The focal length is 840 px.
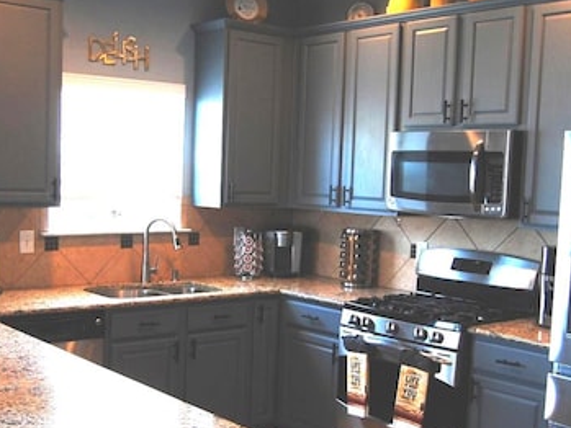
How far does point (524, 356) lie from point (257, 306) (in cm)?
152

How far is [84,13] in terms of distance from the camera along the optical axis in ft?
14.4

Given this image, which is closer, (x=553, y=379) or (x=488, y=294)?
(x=553, y=379)

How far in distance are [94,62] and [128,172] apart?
0.62 meters

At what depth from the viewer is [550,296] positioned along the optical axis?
3.74 metres

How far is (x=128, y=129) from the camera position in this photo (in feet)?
15.2

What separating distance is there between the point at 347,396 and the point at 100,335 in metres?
1.21

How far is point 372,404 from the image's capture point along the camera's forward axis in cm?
395

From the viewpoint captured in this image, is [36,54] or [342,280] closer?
[36,54]

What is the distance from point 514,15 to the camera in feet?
12.7

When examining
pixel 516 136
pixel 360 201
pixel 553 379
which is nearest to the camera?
pixel 553 379

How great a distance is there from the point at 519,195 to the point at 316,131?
1344 millimetres

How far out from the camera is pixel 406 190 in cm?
427

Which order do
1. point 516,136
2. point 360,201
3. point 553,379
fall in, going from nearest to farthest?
point 553,379 < point 516,136 < point 360,201

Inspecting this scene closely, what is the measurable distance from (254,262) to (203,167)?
0.64 meters

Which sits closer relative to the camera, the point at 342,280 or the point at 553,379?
the point at 553,379

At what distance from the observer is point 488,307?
4156 millimetres

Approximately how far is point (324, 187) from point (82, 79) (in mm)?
1451

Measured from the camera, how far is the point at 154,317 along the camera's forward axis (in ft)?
13.4

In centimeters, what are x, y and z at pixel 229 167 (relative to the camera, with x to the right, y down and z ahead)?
(-31, -26, 472)

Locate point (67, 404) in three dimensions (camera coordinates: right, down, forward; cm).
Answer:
(-57, 50, 216)

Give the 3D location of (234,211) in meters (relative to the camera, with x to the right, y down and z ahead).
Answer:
(-0.31, -0.01, 5.12)

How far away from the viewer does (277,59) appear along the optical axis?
487 centimetres
